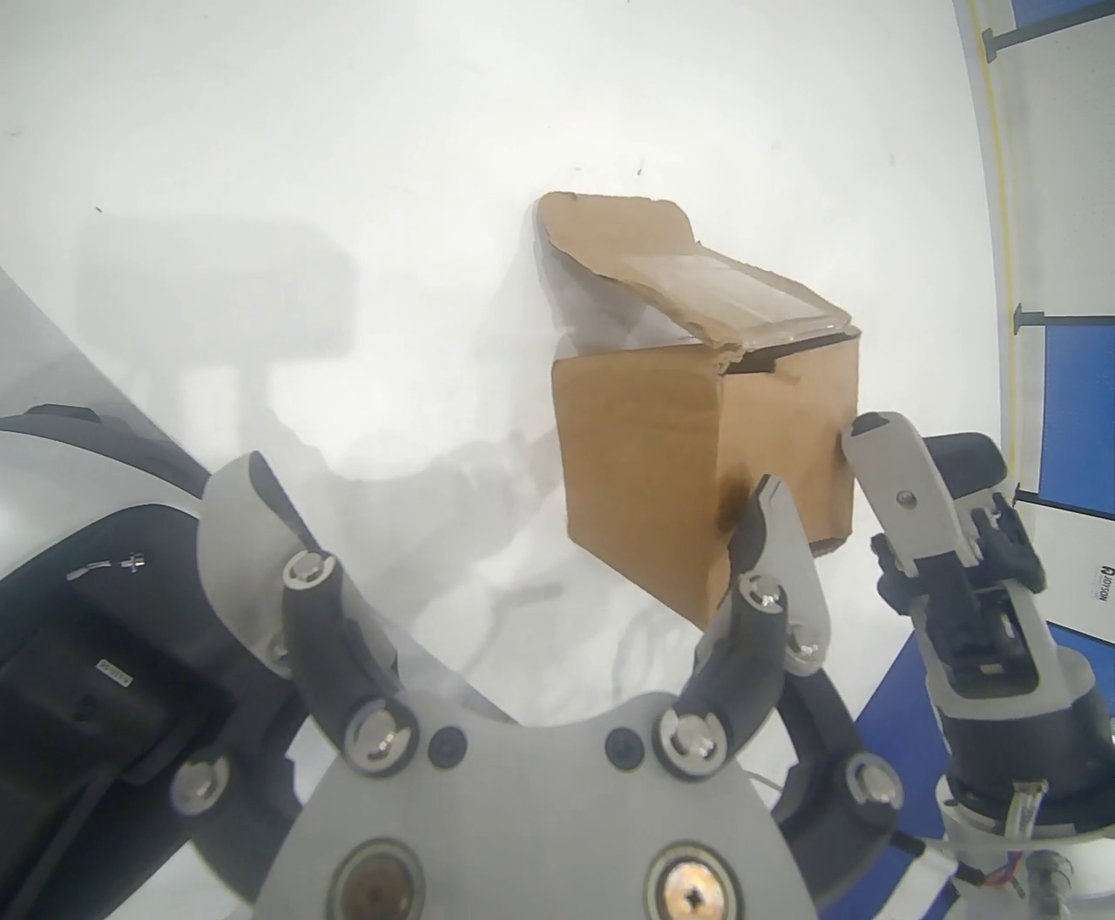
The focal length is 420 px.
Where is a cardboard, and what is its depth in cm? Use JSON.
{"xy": [667, 439], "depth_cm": 12.5}
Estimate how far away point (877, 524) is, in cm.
35.7
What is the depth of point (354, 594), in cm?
8.4
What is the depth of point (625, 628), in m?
0.225
